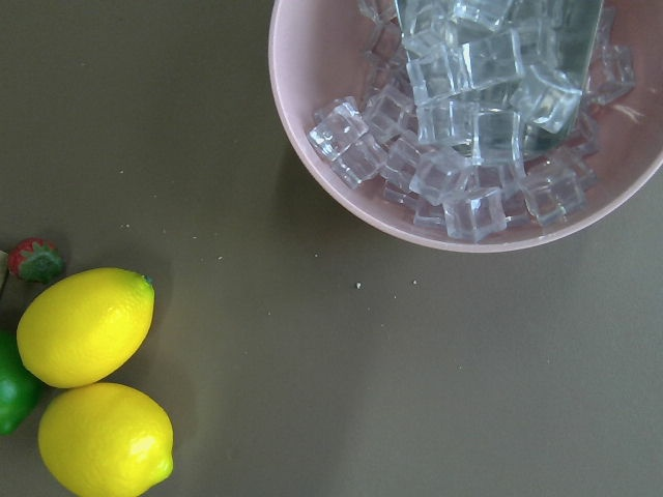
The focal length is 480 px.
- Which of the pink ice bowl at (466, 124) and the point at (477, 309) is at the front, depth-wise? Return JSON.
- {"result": "pink ice bowl at (466, 124)"}
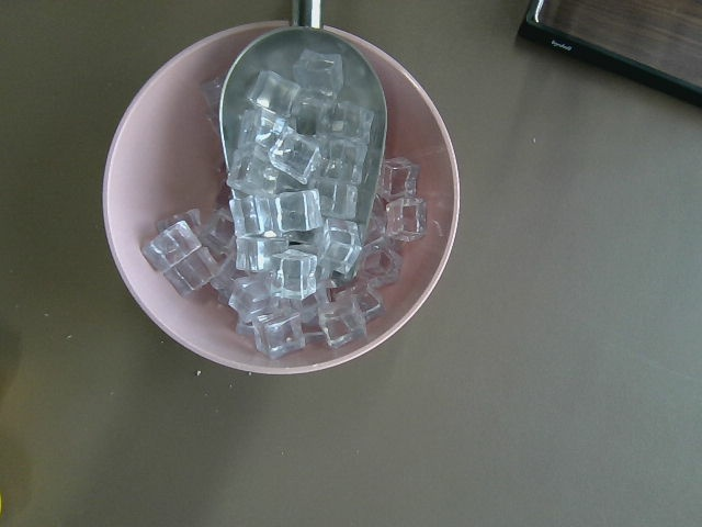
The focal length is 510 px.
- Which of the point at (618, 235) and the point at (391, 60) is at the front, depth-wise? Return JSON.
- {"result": "point at (391, 60)"}
